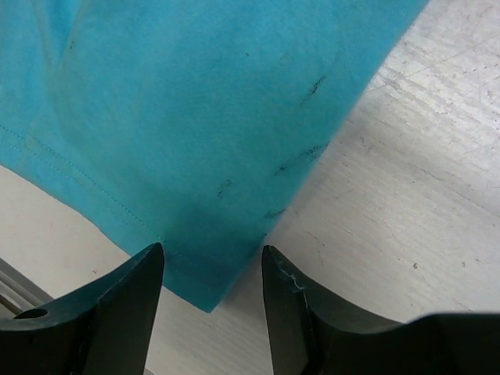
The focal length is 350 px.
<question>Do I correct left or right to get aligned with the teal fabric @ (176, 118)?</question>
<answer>left</answer>
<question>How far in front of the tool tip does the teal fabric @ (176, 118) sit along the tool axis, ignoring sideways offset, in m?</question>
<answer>0.039 metres</answer>
